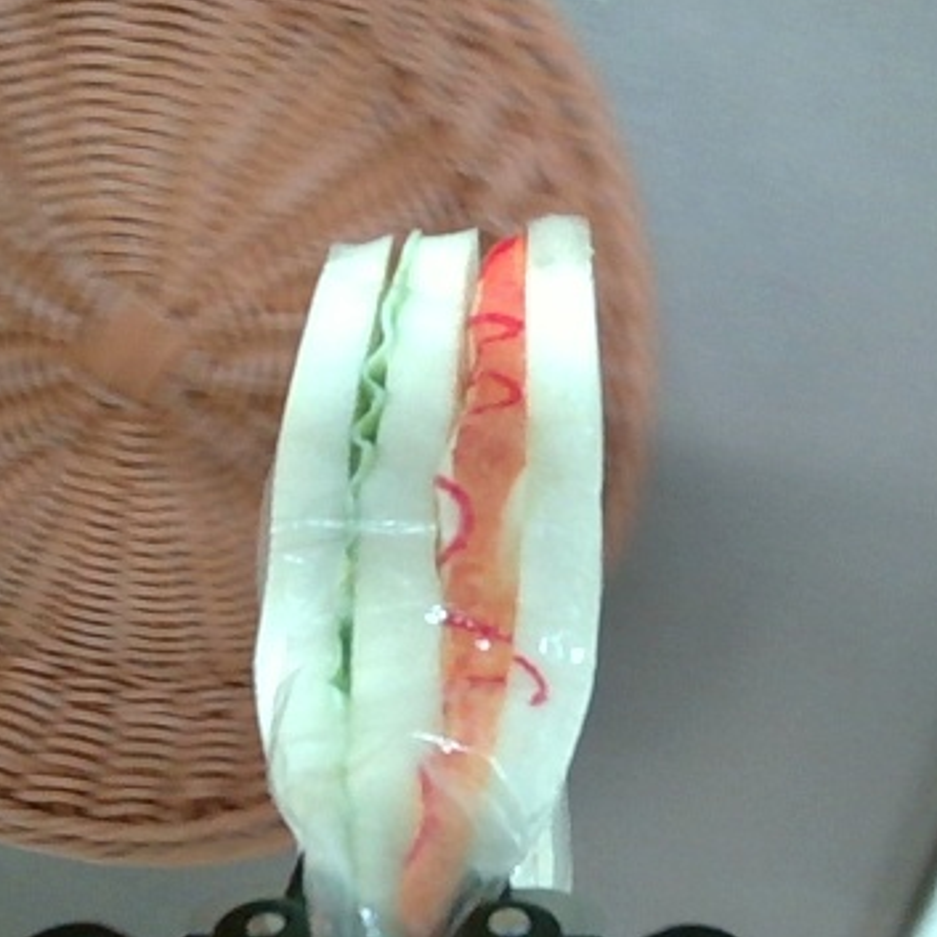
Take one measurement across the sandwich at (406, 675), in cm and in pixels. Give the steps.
Real size ≈ 4.3 cm
Opposite edges: (256, 675), (593, 675)
Size in pixels = 593 - 256 = 337 px
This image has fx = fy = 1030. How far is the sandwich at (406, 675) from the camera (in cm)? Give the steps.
Depth = focal length × real size / size in pixels = 1030 × 4.3 / 337 = 13.1 cm
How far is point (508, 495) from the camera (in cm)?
13.7
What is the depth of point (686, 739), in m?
0.34
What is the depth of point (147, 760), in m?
0.32
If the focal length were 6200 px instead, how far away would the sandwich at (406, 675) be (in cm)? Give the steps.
Depth = focal length × real size / size in pixels = 6200 × 4.3 / 337 = 79.1 cm
